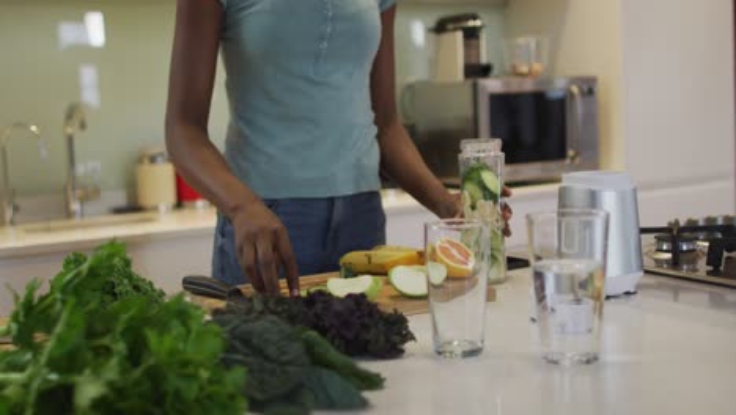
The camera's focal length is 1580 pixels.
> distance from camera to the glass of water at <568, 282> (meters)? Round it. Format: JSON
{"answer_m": 1.7}
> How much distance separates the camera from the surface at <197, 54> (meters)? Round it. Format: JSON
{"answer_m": 2.2}
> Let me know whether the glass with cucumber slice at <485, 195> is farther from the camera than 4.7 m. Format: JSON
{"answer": false}
